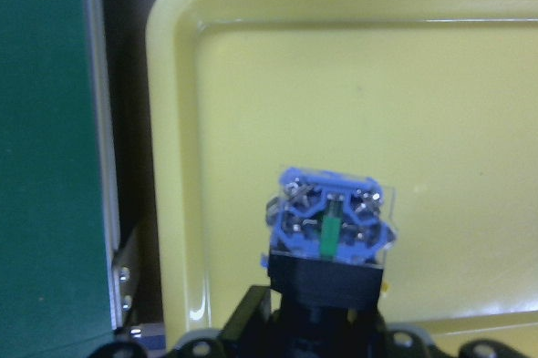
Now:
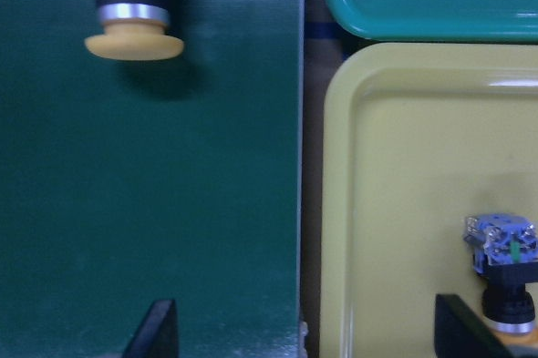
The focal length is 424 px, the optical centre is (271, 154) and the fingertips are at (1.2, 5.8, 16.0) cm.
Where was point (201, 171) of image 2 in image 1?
out of view
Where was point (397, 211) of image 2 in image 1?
[242, 153]
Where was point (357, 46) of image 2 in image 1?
out of view
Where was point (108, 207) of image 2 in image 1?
out of view
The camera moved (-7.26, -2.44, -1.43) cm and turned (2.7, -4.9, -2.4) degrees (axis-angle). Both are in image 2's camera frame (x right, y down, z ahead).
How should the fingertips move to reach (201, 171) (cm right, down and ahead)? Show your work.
In image 1: out of view, so can't triangulate
Estimated depth: about 19.6 cm
Right of the camera = (x - centre x) * depth / focal length = (201 - 271) * 19.6 / 424 = -3.2 cm
Down from the camera = (y - centre y) * depth / focal length = (171 - 154) * 19.6 / 424 = 0.8 cm
From the fingertips = (right, down, depth) - fingertips = (-3.2, 0.8, 19.6) - (1.2, 5.8, 16.0) = (-4.4, -5.0, 3.6) cm
Between the fingers? no
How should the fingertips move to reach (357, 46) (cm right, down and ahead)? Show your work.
In image 1: out of view, so can't triangulate
Estimated depth: about 25.8 cm
Right of the camera = (x - centre x) * depth / focal length = (357 - 271) * 25.8 / 424 = 5.2 cm
Down from the camera = (y - centre y) * depth / focal length = (46 - 154) * 25.8 / 424 = -6.6 cm
From the fingertips = (right, down, depth) - fingertips = (5.2, -6.6, 25.8) - (1.2, 5.8, 16.0) = (4.0, -12.4, 9.8) cm
Between the fingers? no
